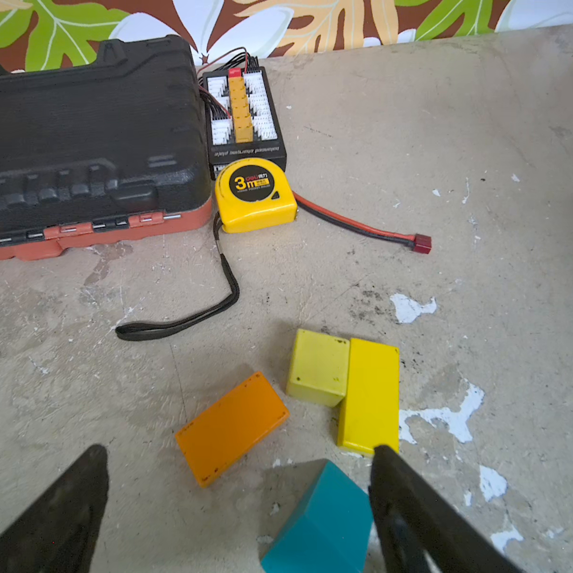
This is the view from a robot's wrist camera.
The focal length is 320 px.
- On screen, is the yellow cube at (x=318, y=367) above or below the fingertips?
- above
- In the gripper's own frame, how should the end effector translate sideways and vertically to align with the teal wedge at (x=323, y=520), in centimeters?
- 3.9 centimeters to the right; 6.5 centimeters down
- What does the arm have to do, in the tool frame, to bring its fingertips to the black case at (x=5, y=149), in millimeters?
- 162 millimeters to the left; 65 millimeters up; 185 millimeters forward
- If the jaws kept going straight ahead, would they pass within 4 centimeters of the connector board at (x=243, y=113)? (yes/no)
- no
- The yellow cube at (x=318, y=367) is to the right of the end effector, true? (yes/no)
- yes
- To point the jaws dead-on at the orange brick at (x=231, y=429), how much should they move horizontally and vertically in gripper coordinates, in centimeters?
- 0.2 centimeters to the left; 5.6 centimeters down
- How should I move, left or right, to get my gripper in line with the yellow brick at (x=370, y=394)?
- right
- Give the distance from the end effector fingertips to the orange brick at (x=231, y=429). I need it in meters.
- 0.082 meters
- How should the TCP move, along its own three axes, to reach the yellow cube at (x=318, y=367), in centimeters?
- 4.5 centimeters to the right; 2.8 centimeters down; 7.3 centimeters forward
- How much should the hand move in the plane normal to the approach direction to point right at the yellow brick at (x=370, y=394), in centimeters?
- 7.5 centimeters to the right; 4.4 centimeters down
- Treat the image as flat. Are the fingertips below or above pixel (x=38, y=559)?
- above
